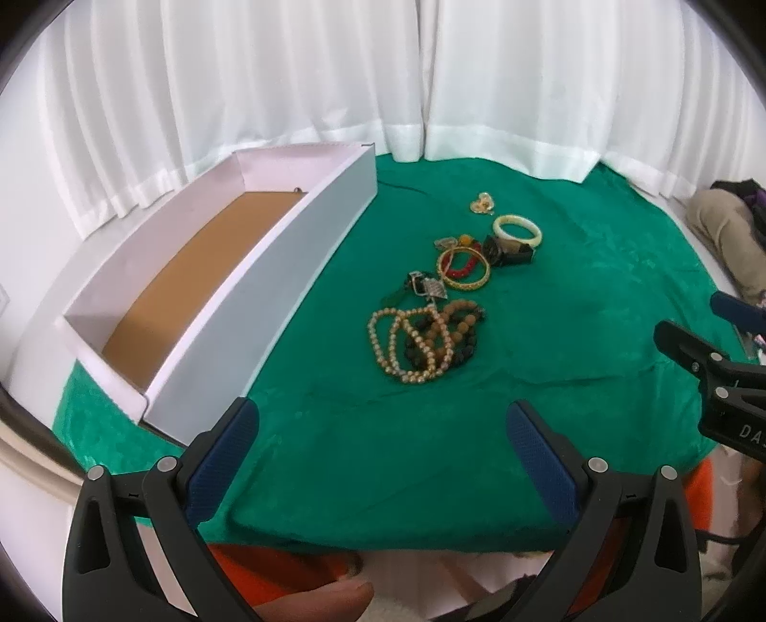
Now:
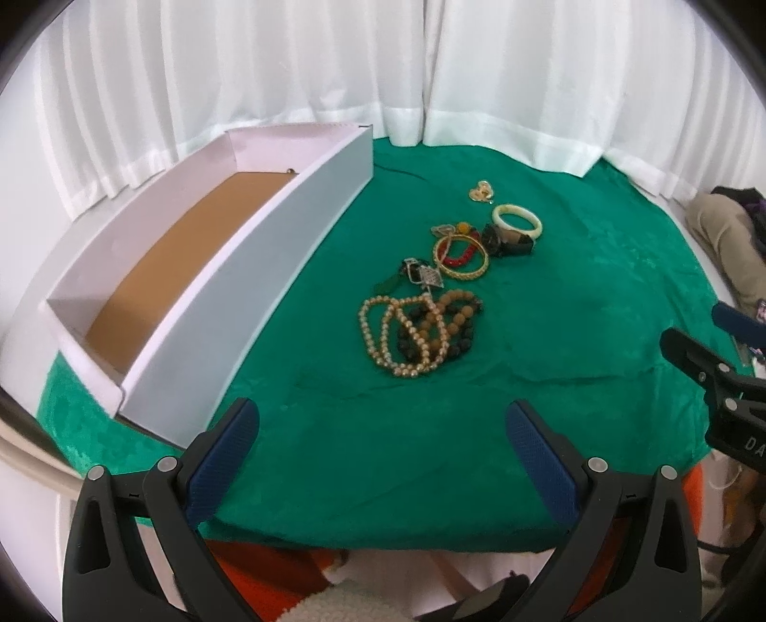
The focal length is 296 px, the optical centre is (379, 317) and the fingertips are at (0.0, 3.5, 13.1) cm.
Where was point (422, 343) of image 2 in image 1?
[428, 351]
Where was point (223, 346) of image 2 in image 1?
[240, 359]
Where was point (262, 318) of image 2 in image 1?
[275, 333]
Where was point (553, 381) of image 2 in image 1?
[552, 383]
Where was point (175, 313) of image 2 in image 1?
[195, 328]
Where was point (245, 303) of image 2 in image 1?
[260, 318]
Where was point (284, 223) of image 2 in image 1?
[294, 242]
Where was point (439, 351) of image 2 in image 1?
[444, 358]
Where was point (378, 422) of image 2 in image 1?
[387, 426]
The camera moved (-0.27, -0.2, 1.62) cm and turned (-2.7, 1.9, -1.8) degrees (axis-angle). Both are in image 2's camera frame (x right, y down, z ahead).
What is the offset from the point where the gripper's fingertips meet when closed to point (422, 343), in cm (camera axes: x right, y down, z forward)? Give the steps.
Match in image 1: (428, 351)
Lens distortion: small
With the camera's turn undone = (428, 351) rotated by (2.7, -1.9, 1.8) degrees = (417, 338)
Shift in x = 417 − 422 = -5 px, too small to triangulate
Estimated depth ≈ 24.0 cm
Right of the camera = (x − centre x) × depth / focal length = (422 − 379) × 24.0 / 296 = 3.5 cm
Down from the camera = (y − centre y) × depth / focal length = (343 − 317) × 24.0 / 296 = 2.1 cm
Offset = (right, down, depth) − fingertips = (3.5, 2.1, 24.0) − (0.0, 3.5, 13.1) = (3.5, -1.4, 10.9) cm
Between the fingers? no
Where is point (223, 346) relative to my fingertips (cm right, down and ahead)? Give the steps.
Match in image 1: (240, 359)
Lens distortion: too large to triangulate
Estimated depth ≈ 20.7 cm
Right of the camera ≈ -12.2 cm
Down from the camera ≈ 2.3 cm
Offset = (right, down, depth) − fingertips = (-12.2, 2.3, 20.7) − (0.0, 3.5, 13.1) = (-12.2, -1.2, 7.6) cm
Between the fingers? no
